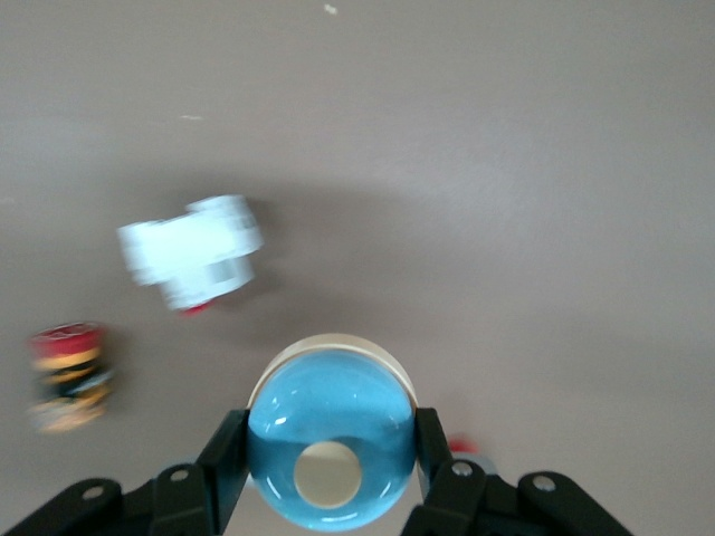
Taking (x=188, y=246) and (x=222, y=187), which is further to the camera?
(x=222, y=187)

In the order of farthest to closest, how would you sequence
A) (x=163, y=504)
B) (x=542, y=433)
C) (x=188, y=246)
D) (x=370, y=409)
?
(x=542, y=433), (x=188, y=246), (x=370, y=409), (x=163, y=504)

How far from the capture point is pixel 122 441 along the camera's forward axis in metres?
0.366

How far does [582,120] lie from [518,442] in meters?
0.255

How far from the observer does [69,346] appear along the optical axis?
324mm

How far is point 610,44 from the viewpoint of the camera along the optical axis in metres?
0.300

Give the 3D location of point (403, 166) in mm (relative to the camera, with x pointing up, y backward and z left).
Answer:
(76, -320, -32)

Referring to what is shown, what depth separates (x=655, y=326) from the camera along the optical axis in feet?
1.089

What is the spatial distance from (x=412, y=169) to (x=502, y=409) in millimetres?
204

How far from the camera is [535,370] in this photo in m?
0.341

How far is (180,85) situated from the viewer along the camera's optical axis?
1.036ft

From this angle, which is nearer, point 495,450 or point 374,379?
point 374,379

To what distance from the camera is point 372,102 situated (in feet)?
1.027

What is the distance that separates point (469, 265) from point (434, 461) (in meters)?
0.227

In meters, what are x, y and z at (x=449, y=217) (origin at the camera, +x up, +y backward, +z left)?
(0.039, -0.324, -0.067)

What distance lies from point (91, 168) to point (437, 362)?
308mm

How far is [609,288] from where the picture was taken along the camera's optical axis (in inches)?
12.93

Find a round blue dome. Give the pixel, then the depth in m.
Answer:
[332, 441], 0.129 m
